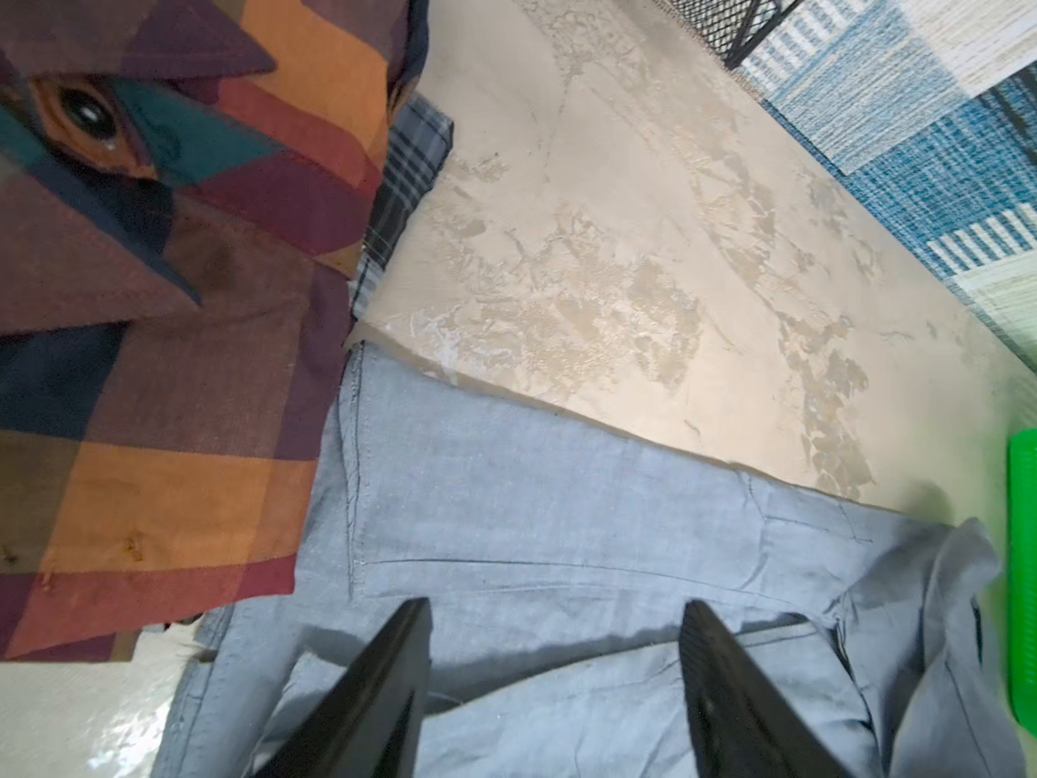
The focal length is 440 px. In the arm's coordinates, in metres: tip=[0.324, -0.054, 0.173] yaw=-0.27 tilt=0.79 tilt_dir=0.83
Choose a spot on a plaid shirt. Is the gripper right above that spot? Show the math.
Plaid shirt: pixel (174, 133)
Going straight down, the gripper lands at: (424, 542)
Gap right in the image ≈ -0.101 m
Gap up in the image ≈ 0.132 m
Image right, in the arm's axes = (cos(yaw), sin(yaw)) = (cos(-0.27), sin(-0.27)) = (0.964, -0.267)
Image up, in the arm's axes = (-sin(yaw), cos(yaw)) = (0.267, 0.964)
Move = gap right * image right + gap up * image up = -0.101 * (0.964, -0.267) + 0.132 * (0.267, 0.964) = (-0.062, 0.154) m
Target = tip + move = (0.324, -0.054) + (-0.062, 0.154) = (0.262, 0.100) m
Distance to move = sqrt((-0.062)^2 + 0.154^2) = 0.166 m
Lined up (within 0.02 m)? 0.166 >= 0.02, so no
